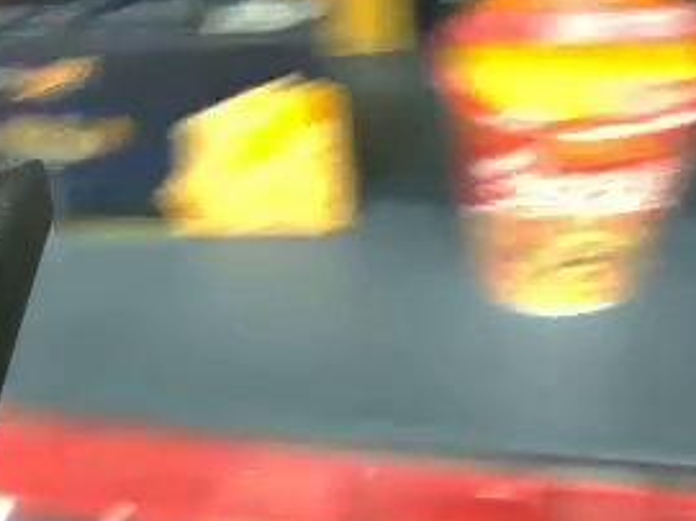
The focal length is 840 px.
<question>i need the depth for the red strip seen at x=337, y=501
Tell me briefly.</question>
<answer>31.3 centimeters from the camera.</answer>
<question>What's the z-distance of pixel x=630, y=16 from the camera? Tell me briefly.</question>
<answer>About 30.5 centimeters from the camera.</answer>
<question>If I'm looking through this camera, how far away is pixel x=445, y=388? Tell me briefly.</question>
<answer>Maybe 32.3 centimeters.</answer>
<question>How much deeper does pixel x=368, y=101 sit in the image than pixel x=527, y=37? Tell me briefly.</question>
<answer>15.0 centimeters, approximately.</answer>
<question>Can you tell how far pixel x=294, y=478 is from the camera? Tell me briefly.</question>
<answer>Depth: 31.4 centimeters.</answer>
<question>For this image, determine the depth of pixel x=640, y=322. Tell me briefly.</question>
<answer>About 34.1 centimeters.</answer>
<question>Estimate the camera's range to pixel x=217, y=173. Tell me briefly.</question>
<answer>The depth is 35.9 centimeters.</answer>
